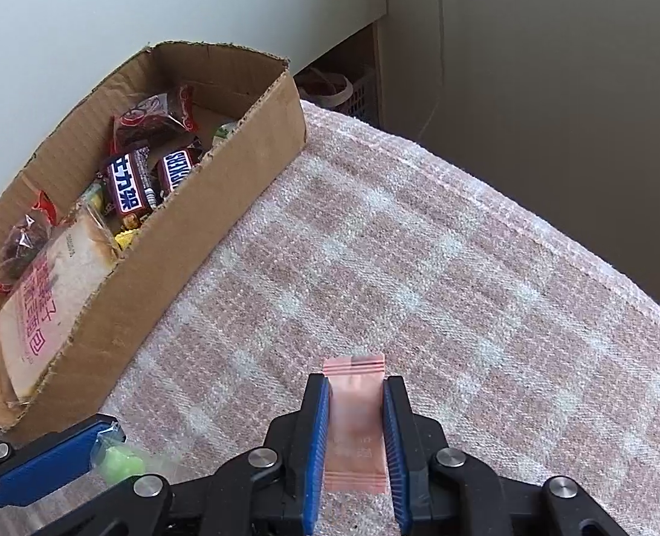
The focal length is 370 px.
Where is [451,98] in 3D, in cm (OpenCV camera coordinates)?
(20.7, -29.9, 57.6)

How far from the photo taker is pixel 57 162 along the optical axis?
9.06 inches

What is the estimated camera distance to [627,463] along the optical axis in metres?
0.124

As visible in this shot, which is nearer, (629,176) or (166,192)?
(166,192)

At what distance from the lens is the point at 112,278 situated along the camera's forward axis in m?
0.143

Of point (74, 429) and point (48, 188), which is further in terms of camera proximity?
point (48, 188)

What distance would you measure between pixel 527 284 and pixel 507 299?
0.050 feet

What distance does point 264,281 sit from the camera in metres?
0.200

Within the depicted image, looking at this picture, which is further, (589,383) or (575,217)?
(575,217)

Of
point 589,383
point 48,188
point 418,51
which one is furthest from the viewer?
point 418,51

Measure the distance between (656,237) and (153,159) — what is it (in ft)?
2.353

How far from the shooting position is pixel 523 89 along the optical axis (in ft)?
1.529

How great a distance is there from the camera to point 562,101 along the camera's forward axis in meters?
0.430

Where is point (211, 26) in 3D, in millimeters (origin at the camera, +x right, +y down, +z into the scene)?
(-134, -269, 335)

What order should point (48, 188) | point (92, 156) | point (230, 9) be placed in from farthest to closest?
1. point (230, 9)
2. point (92, 156)
3. point (48, 188)

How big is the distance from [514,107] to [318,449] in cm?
59.6

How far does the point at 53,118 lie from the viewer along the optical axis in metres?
0.254

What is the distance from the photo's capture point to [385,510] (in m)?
0.141

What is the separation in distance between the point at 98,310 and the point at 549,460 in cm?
22.0

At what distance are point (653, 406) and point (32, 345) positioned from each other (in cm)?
33.7

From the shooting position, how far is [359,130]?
0.239 metres

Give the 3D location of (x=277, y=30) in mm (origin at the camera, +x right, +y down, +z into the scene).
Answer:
(-71, -309, 410)

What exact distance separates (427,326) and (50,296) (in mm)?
200
